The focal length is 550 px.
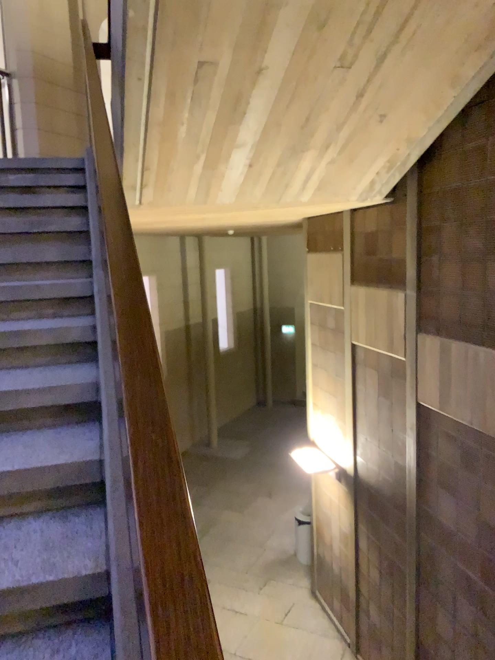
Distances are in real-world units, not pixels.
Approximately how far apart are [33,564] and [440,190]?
3.73m

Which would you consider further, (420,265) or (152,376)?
(420,265)

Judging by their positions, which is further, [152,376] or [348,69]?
[348,69]

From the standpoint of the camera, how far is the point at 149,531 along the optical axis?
448 mm

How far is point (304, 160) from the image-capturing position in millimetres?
3990

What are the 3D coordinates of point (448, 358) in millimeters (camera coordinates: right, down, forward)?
(1500, 264, 4105)

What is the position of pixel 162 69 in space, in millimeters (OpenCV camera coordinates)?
(-442, -1333, 2914)

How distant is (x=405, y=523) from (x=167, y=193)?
351cm

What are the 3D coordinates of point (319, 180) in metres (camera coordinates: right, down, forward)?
(0.58, -1.13, 4.38)

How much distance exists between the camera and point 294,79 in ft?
10.3

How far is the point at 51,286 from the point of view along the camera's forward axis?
8.20ft

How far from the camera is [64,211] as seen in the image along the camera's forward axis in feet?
10.1

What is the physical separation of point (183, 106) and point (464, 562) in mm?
3744

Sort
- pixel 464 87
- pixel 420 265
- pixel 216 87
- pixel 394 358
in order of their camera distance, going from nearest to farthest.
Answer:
pixel 216 87 < pixel 464 87 < pixel 420 265 < pixel 394 358

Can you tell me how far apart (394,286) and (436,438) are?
1.32 m

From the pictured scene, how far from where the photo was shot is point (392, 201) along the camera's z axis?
4.71 metres

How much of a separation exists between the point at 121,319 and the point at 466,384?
366 cm

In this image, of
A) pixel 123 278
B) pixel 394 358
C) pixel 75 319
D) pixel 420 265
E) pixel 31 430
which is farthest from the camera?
pixel 394 358

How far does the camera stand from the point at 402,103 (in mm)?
3482

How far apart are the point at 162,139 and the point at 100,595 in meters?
2.80

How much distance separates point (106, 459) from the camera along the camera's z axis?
4.63 feet

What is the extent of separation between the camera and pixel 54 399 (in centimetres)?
187

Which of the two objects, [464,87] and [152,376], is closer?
[152,376]
